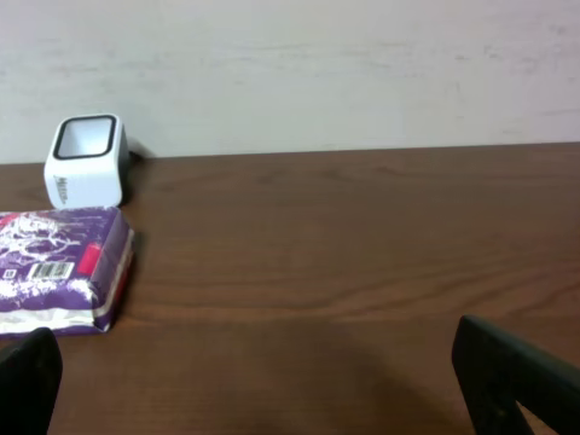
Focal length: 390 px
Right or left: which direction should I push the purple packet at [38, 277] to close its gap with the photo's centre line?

Right.

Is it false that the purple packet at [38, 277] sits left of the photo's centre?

No.

